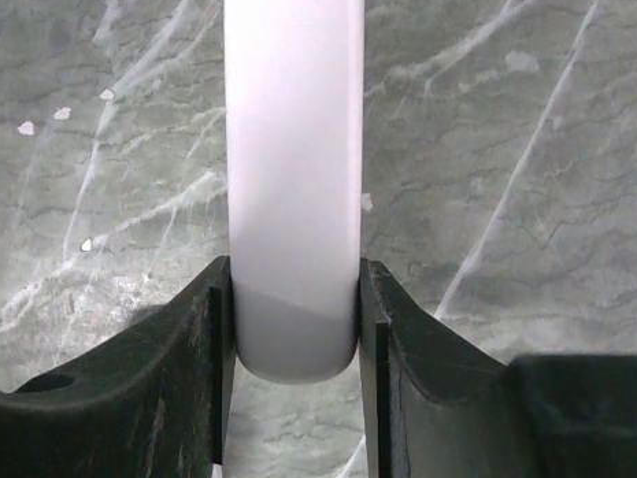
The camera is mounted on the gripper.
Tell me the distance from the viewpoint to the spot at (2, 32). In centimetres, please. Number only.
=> 15.0
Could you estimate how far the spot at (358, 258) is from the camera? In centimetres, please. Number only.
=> 12.6
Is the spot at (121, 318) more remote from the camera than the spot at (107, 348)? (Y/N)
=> Y
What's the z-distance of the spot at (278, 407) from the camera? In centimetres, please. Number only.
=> 18.3
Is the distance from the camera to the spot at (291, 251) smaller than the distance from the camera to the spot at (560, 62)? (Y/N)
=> Y
